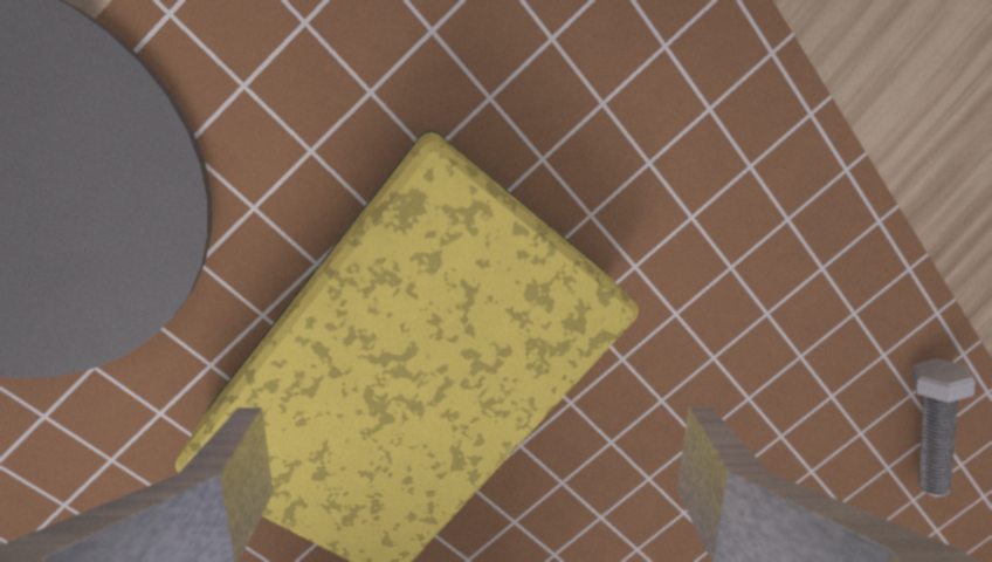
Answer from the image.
Q1. What's the vertical misalignment between the gripper heading and the spot at pixel column 832, row 205, seen in the wrist cam, in mm?
A1. up 29 millimetres

Q2. Need the left-right offset of the sponge wrt the fingertips. Give it in mm.
A2. left 15 millimetres

Q3. In gripper terms, how much left/right and up/down until the tool tip points at the spot at pixel column 583, row 327, in mm?
A3. right 27 millimetres / up 6 millimetres

Q4. Is the spot at pixel column 159, row 437 less than 90 millimetres from where the fingers end? Yes or no?
A4. no

Q5. Identify whether the bolt is left or right of the gripper in the image.
A5. right

Q6. Should the TCP slide left or right to align with the spot at pixel column 832, row 205?
A6. right

